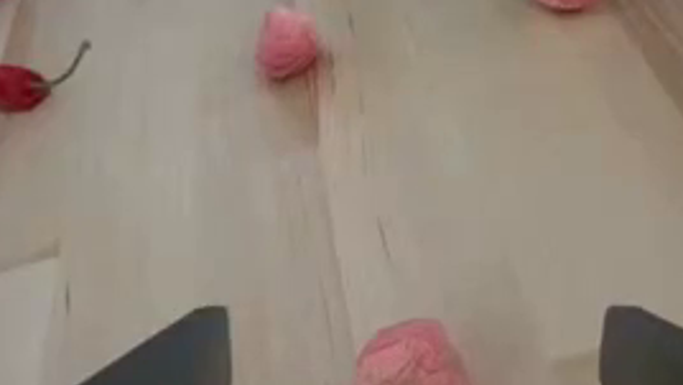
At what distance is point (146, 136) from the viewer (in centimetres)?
31.3

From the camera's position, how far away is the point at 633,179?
23.8 cm

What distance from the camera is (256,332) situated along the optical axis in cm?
23.4

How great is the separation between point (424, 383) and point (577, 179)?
0.085m

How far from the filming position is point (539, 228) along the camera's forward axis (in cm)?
23.4

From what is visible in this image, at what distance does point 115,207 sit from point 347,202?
0.279 ft

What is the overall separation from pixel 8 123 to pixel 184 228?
0.389ft

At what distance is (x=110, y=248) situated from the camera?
0.274 m

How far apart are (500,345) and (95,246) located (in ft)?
0.463

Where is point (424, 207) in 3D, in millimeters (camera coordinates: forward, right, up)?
(251, 25, -5)

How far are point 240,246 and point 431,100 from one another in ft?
0.273

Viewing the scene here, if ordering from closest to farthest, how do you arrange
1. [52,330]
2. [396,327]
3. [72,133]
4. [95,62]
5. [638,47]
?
[396,327]
[52,330]
[638,47]
[72,133]
[95,62]

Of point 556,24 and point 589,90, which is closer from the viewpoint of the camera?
point 589,90

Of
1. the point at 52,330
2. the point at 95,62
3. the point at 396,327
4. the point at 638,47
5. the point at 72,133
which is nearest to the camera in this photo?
the point at 396,327

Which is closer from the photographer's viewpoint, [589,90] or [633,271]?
[633,271]

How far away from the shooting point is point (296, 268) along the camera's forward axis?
24.7 centimetres

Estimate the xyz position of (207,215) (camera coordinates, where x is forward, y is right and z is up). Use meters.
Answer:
(0.273, -0.044, -0.008)

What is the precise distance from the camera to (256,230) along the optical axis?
262 mm

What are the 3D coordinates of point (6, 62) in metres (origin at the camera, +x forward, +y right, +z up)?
(0.380, -0.154, 0.060)

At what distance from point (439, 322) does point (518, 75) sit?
103 mm

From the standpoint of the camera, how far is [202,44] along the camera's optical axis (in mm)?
348

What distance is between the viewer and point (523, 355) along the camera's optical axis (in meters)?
0.207

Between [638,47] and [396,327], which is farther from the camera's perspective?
[638,47]
